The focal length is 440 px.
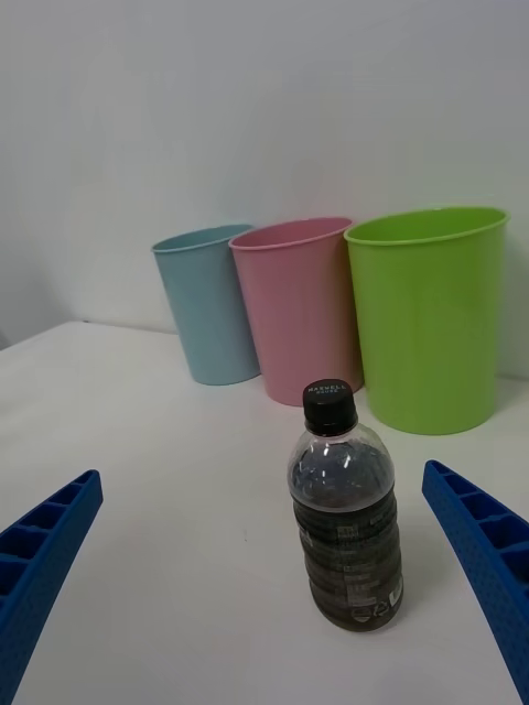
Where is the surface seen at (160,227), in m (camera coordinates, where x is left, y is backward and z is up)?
(0.192, -0.834, 0.248)

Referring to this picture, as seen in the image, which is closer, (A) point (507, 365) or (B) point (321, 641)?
(B) point (321, 641)

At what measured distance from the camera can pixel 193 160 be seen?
2.342ft

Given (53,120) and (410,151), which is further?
(53,120)

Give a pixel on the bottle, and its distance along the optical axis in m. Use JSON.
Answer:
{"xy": [344, 509], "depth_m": 0.256}

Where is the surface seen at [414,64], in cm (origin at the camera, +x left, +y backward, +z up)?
(-17.2, -47.4, 32.4)

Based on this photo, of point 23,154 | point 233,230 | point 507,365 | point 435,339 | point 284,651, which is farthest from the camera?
point 23,154

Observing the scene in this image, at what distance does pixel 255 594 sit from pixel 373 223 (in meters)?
0.420

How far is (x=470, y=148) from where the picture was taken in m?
0.477

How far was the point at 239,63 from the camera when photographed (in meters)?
0.593

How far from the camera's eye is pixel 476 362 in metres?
0.452

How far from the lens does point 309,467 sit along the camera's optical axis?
0.862 ft

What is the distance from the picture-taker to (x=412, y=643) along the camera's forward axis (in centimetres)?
29.2

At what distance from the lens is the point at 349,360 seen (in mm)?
579

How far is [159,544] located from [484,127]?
1.799ft

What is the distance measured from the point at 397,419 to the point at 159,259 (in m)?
0.395

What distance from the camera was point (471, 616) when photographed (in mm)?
300

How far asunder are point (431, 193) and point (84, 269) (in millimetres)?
834
